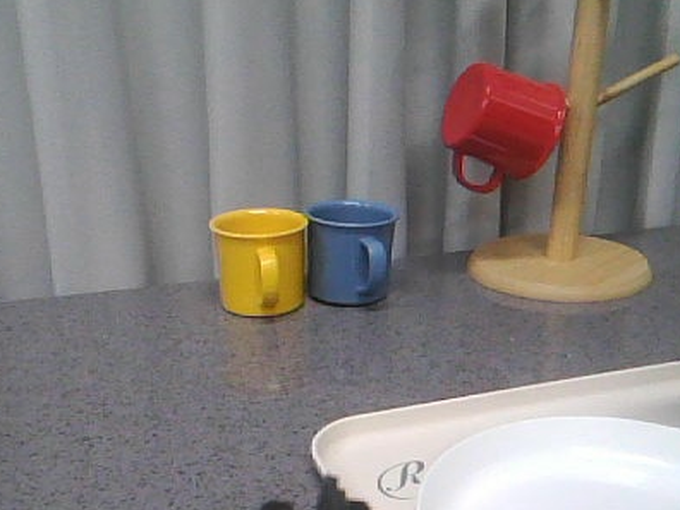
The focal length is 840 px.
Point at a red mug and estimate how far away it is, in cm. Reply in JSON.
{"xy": [505, 121], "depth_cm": 62.1}
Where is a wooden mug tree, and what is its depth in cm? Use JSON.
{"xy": [562, 236], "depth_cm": 70.9}
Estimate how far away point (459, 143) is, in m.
0.639
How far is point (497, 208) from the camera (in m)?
0.786
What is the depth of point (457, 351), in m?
0.583
